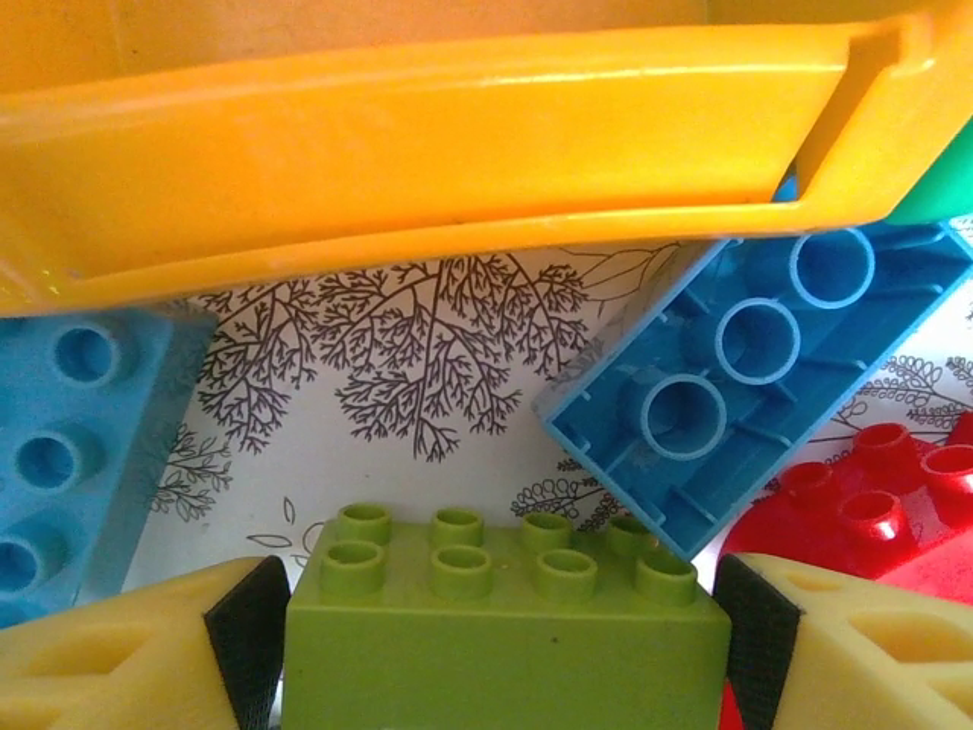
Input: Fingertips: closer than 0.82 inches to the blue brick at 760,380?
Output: Nope.
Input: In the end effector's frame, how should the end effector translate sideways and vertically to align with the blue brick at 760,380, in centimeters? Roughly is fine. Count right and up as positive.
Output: (4, 3)
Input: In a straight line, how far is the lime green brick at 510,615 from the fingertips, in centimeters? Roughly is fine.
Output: 1
